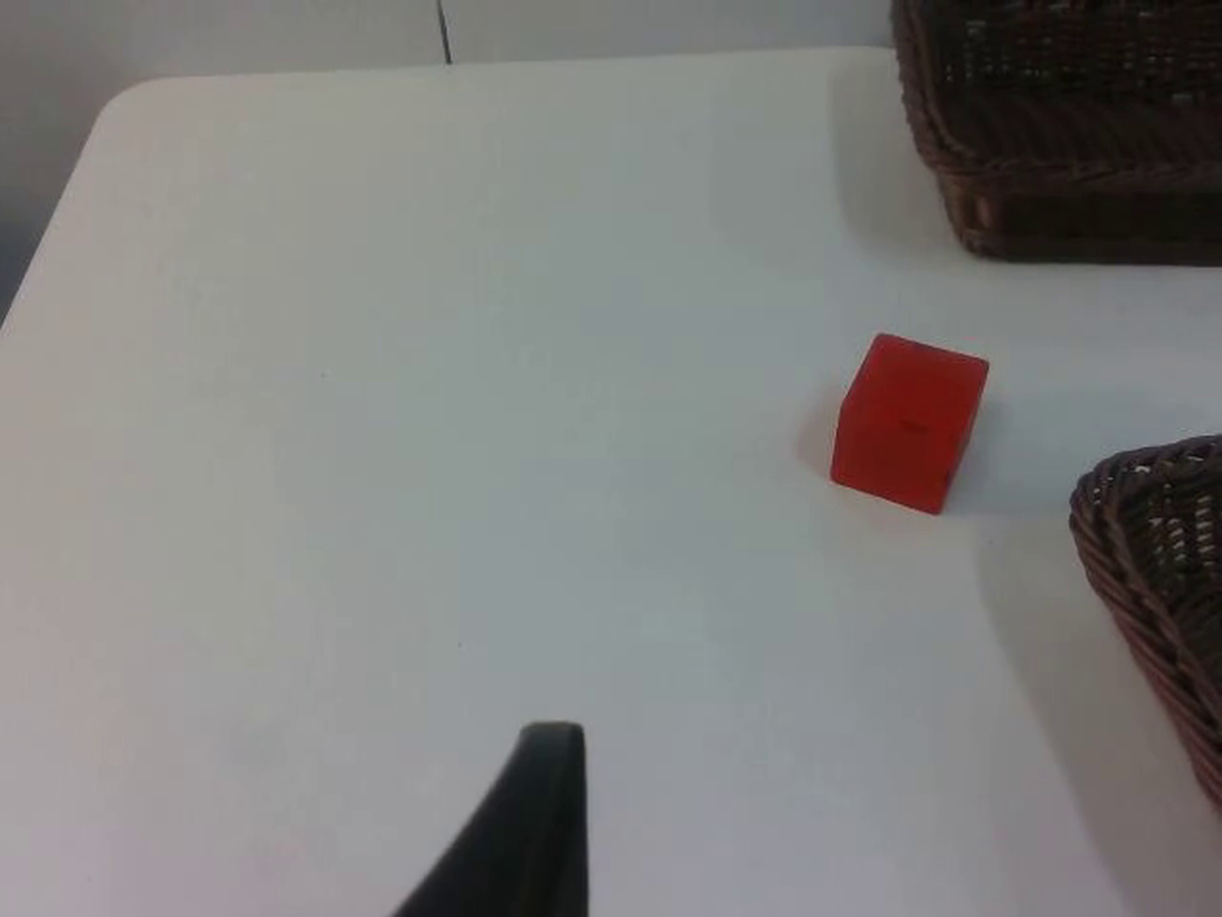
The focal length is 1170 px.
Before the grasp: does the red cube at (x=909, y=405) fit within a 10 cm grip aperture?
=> Yes.
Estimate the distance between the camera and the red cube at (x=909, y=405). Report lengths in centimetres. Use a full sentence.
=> Seen from the camera, the red cube at (x=909, y=405) lies at a depth of 48 cm.
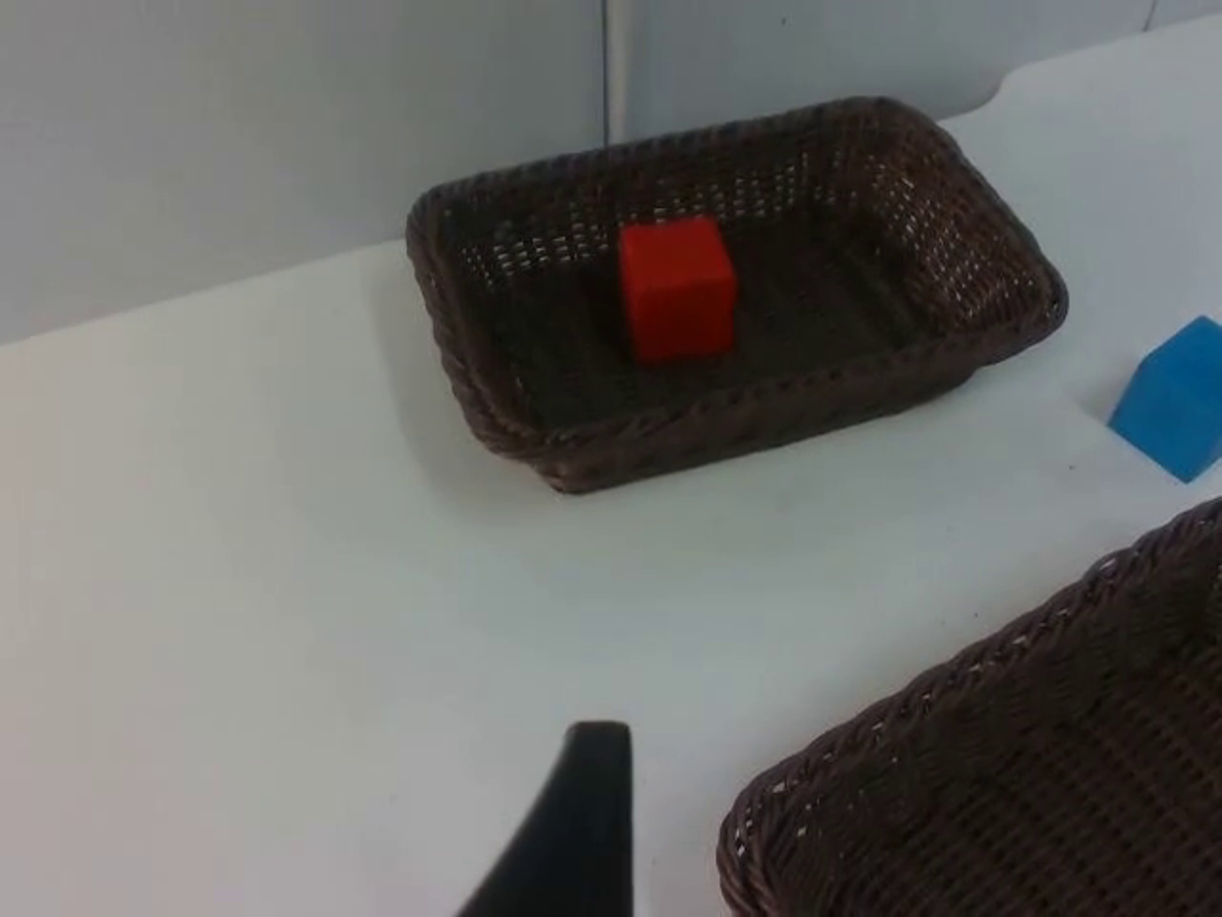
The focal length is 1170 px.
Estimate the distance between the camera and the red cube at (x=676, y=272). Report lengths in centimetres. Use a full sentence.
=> Seen from the camera, the red cube at (x=676, y=272) lies at a depth of 57 cm.
